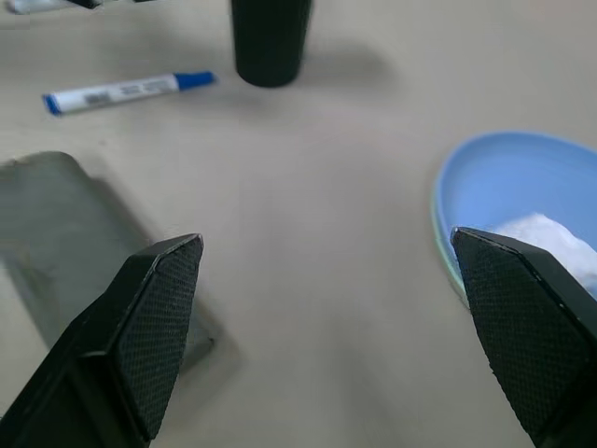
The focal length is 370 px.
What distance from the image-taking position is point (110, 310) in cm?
6.3

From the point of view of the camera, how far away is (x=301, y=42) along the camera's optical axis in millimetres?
304

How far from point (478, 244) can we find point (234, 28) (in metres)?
0.281

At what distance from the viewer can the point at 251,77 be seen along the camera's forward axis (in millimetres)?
313

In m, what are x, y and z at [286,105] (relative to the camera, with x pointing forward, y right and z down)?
(0.308, -0.006, -0.100)

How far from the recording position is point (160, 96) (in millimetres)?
299

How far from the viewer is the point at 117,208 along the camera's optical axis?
0.234 m

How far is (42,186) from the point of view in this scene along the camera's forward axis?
214mm

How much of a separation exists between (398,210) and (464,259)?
155mm

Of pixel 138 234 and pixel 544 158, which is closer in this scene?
pixel 138 234

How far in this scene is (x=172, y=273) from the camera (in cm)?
8.1

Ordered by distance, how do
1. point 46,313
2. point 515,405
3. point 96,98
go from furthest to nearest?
point 96,98 → point 46,313 → point 515,405

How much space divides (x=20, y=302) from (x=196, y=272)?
0.150 m

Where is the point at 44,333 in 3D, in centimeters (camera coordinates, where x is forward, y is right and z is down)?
(17.0, -11.6, 5.1)

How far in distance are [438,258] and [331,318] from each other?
81 mm

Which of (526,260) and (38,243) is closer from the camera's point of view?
(526,260)

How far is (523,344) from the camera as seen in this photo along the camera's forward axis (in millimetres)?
70

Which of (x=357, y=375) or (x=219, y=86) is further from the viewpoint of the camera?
(x=219, y=86)

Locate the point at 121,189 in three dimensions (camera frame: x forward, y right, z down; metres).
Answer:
(0.243, -0.114, -0.023)

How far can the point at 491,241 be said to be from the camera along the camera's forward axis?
0.279 feet

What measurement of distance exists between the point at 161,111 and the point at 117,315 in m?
0.261

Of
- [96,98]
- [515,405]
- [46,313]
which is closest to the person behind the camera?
[515,405]

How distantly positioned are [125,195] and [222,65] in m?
0.159
